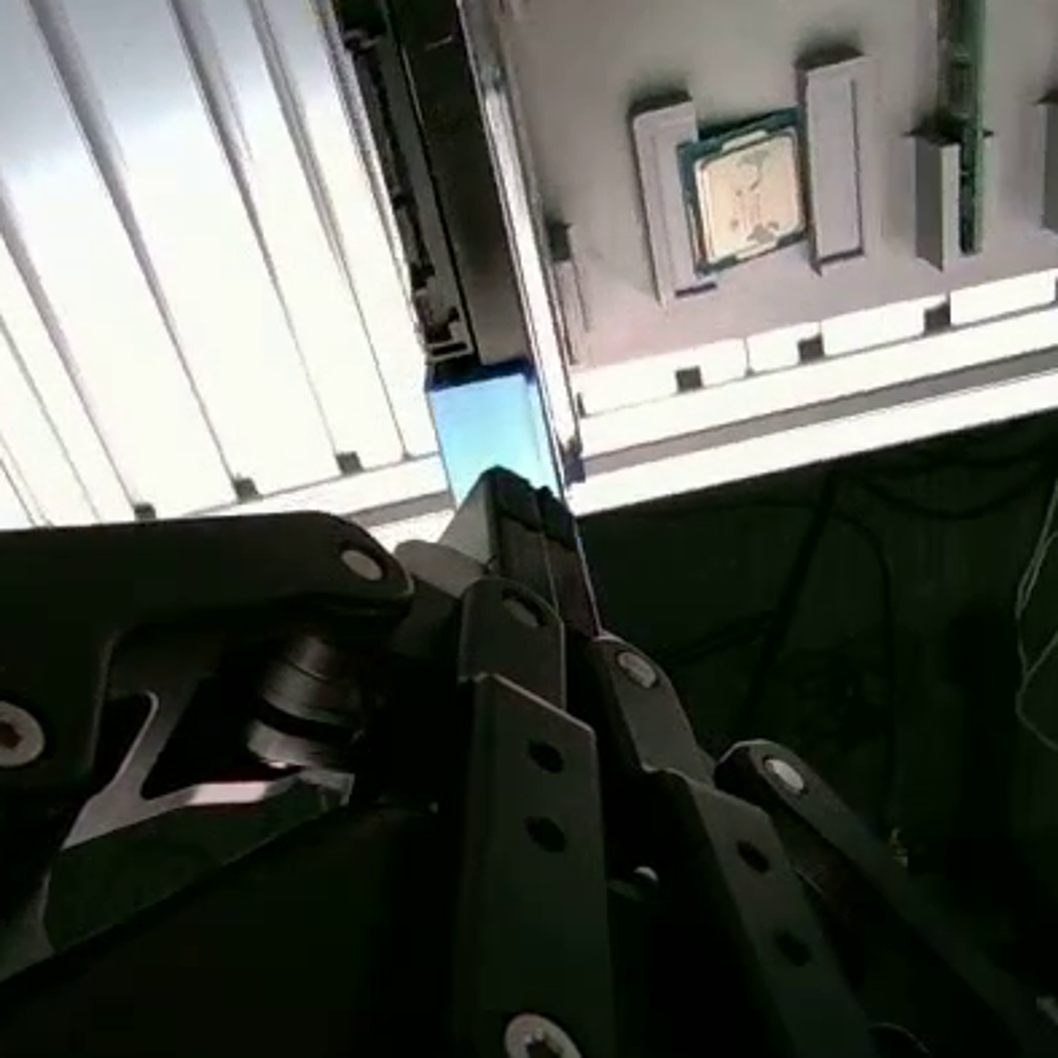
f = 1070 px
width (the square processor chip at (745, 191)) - 3 cm
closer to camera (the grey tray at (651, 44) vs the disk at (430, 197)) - The disk
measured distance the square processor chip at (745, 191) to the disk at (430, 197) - 16 cm
